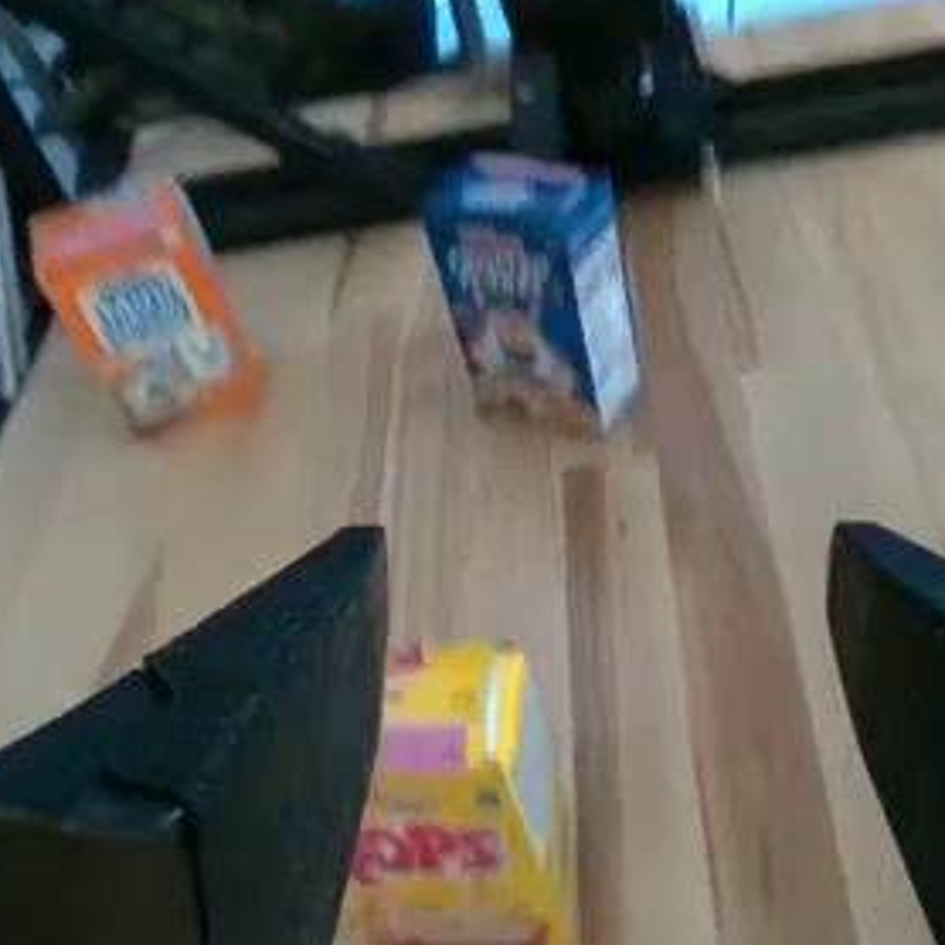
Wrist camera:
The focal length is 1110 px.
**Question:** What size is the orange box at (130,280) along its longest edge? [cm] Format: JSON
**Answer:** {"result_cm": 12.2}

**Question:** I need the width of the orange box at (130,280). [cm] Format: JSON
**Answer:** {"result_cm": 7.7}

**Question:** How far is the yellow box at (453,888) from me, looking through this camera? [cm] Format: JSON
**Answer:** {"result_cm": 32.8}

